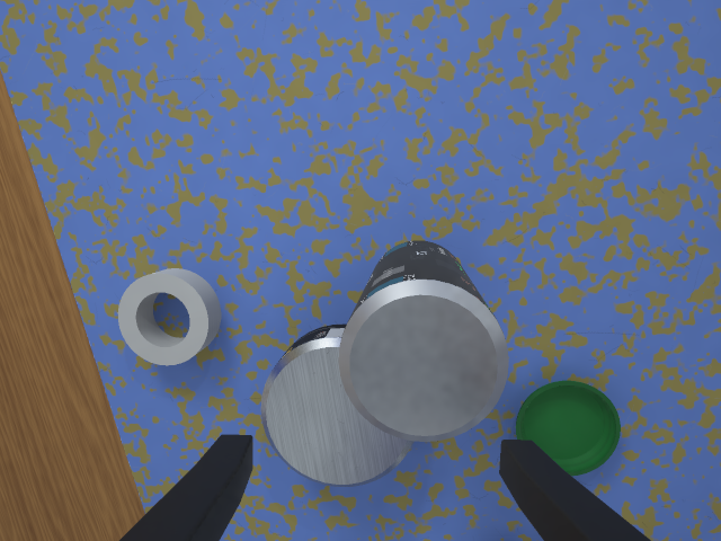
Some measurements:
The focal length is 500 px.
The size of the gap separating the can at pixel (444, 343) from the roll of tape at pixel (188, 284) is 0.091 meters.
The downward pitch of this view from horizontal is 79 deg.
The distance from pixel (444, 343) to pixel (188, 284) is 0.176 meters.
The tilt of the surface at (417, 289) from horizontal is 44 deg.
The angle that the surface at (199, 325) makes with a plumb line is 90 deg.
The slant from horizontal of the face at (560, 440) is 0 deg.
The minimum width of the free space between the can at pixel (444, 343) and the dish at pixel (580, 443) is 0.059 meters.
